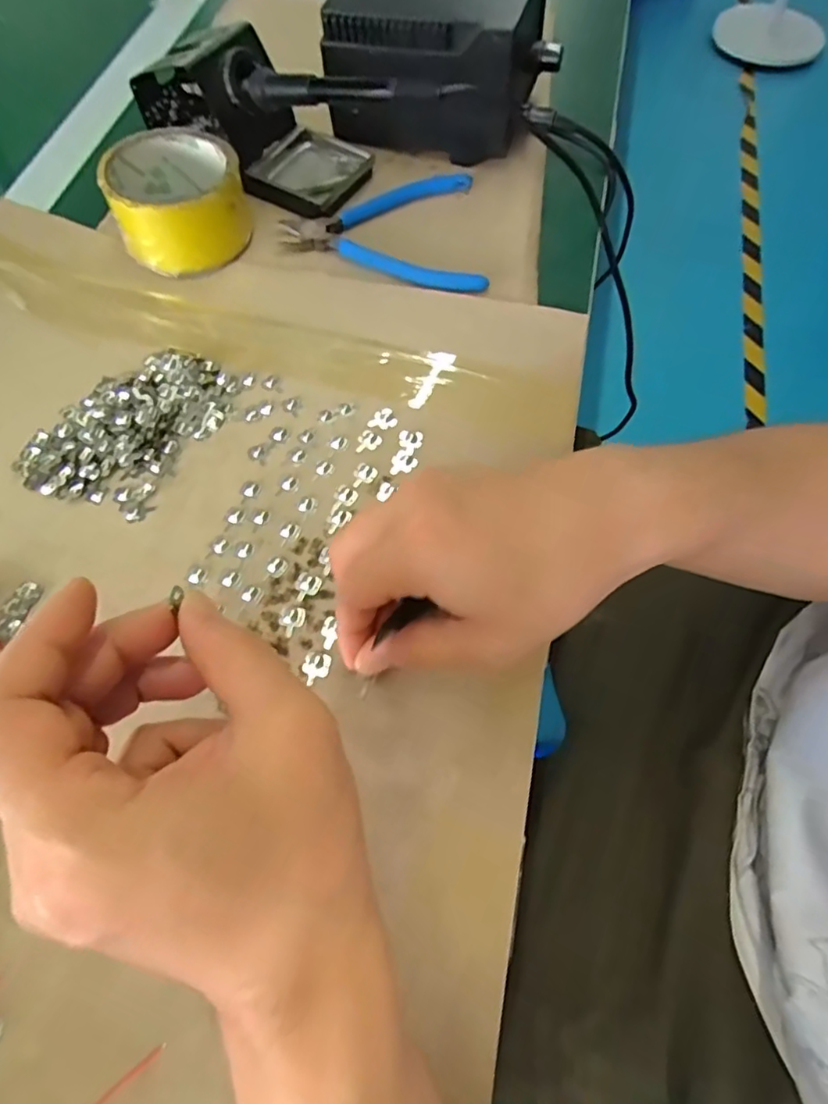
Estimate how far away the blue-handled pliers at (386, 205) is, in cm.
41.8
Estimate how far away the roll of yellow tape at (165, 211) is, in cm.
39.4
